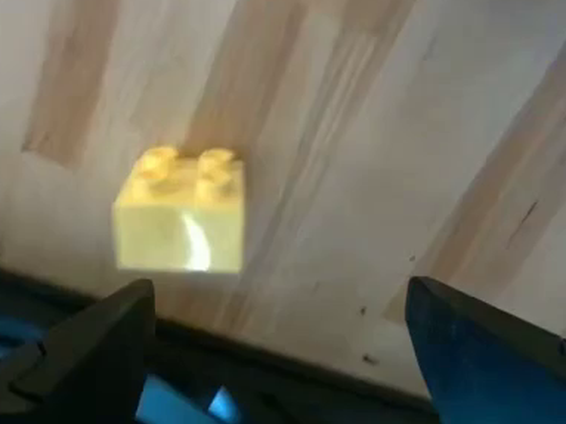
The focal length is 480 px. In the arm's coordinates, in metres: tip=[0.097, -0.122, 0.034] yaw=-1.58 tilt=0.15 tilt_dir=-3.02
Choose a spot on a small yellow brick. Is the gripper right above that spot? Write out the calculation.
Small yellow brick: pixel (181, 210)
Going straight down, the gripper lands at: (271, 200)
Error right in the picture ≈ -0.025 m
Error up in the picture ≈ 0.013 m (measured in the arm's xy plane; from this camera angle, the point appears below the landing spot)
Picture right, in the arm's axes = (cos(yaw), sin(yaw)) = (cos(-1.58), sin(-1.58)) = (-0.009, -1.000)
Picture up, in the arm's axes = (-sin(yaw), cos(yaw)) = (1.000, -0.009)
Move = error right × picture right + error up × picture up = -0.025 × (-0.009, -1.000) + 0.013 × (1.000, -0.009) = (0.013, 0.025) m
Goal = tip + move = (0.097, -0.122) + (0.013, 0.025) = (0.110, -0.097) m
Distance to move = √(0.013² + 0.025²) = 0.028 m
Lined up (within 0.02 m)? 0.028 ≥ 0.02, so no
